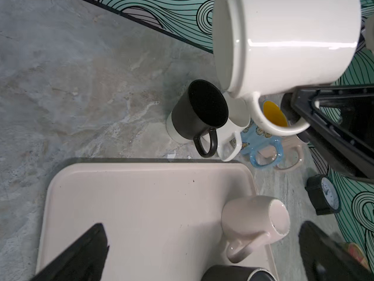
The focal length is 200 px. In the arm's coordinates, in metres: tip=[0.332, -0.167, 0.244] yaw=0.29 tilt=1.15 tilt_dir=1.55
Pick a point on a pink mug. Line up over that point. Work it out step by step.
Pink mug: pixel (255, 220)
Where the gripper would land: (99, 250)
Offset right in the image ~ 0.212 m
Offset up in the image ~ 0.039 m
Image right, in the arm's axes = (cos(yaw), sin(yaw)) = (cos(0.29), sin(0.29)) = (0.958, 0.286)
Image up, in the arm's axes = (-sin(yaw), cos(yaw)) = (-0.286, 0.958)
Move = offset right * image right + offset up * image up = 0.212 * (0.958, 0.286) + 0.039 * (-0.286, 0.958) = (0.192, 0.098) m
Goal = tip + move = (0.332, -0.167) + (0.192, 0.098) = (0.524, -0.069) m
Distance to move = sqrt(0.192**2 + 0.098**2) = 0.216 m
Lined up already (within 0.02 m)? 0.216 >= 0.02, so no
